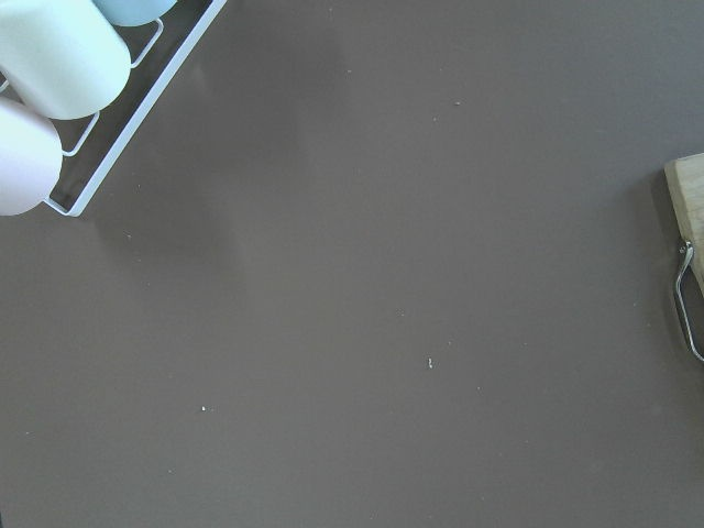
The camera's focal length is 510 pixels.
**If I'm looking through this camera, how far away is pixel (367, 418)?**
0.410 m

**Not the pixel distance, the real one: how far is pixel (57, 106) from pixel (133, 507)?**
0.315 m

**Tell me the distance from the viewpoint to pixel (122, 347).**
0.420 m

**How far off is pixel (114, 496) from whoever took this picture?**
0.420 m

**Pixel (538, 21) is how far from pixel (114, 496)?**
0.514 m

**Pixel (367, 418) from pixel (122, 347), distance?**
0.209 m

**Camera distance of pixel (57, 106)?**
0.321 m

